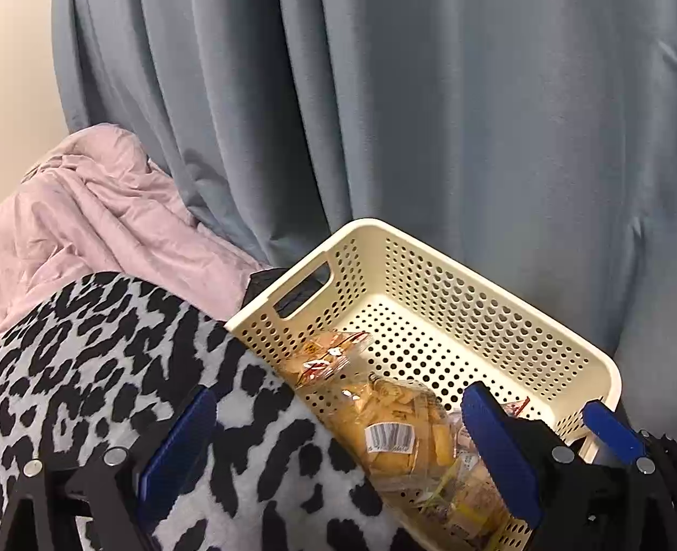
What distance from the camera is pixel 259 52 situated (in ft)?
0.902

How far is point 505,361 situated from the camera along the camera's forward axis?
292 mm

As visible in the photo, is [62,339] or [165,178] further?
[165,178]

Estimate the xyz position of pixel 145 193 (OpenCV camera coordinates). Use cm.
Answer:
(-44.4, -19.5, 65.7)

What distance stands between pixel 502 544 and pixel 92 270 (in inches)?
27.73

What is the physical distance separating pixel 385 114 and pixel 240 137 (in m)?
0.158

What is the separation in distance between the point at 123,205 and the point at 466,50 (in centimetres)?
70.7

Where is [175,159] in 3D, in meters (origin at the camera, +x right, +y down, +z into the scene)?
(-0.310, -0.226, 0.552)

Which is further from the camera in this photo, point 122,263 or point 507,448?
point 122,263

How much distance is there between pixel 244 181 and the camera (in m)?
0.369

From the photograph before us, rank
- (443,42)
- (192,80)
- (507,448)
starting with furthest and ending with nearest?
(192,80) > (443,42) > (507,448)

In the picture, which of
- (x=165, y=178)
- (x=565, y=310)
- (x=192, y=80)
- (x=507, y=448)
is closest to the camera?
(x=507, y=448)

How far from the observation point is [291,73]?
0.305 metres

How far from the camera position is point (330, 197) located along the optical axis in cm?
35.9

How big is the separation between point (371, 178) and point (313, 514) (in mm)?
281

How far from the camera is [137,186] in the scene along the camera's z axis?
66.1 centimetres

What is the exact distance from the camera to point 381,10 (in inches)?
8.21

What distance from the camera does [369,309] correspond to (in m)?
0.384

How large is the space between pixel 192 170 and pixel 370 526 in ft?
1.843

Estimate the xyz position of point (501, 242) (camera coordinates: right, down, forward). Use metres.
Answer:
(0.158, -0.033, 0.294)

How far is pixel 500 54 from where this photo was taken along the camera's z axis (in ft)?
0.651

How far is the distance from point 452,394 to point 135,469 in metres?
0.302
